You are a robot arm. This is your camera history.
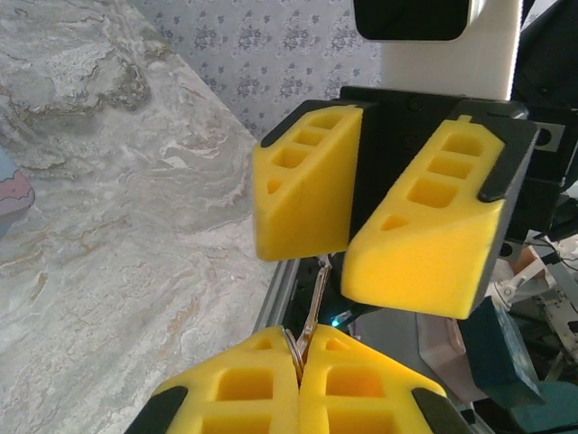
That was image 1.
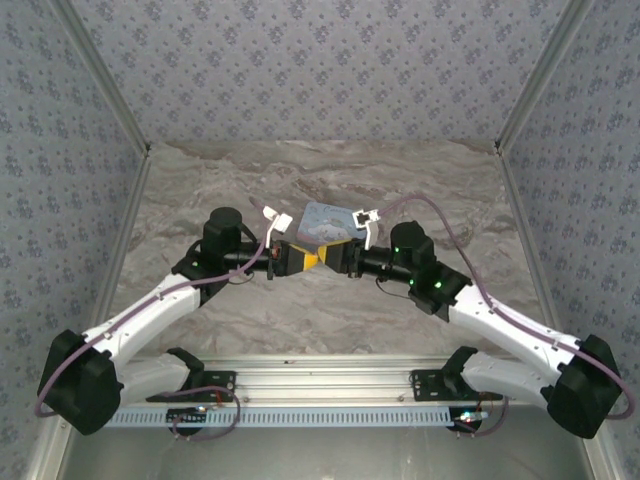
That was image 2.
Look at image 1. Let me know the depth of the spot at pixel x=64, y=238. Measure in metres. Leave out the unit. 0.311
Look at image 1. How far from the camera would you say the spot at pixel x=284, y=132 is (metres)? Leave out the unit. 0.111
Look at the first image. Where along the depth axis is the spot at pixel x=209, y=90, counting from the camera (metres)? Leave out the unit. 0.655
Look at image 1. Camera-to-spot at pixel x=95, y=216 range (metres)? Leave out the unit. 0.346
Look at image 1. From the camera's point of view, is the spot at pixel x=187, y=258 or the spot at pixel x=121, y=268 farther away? spot at pixel x=187, y=258
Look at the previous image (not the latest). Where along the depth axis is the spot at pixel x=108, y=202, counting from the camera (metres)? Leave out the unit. 0.366
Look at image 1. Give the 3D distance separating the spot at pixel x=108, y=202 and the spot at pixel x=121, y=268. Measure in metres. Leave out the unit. 0.075
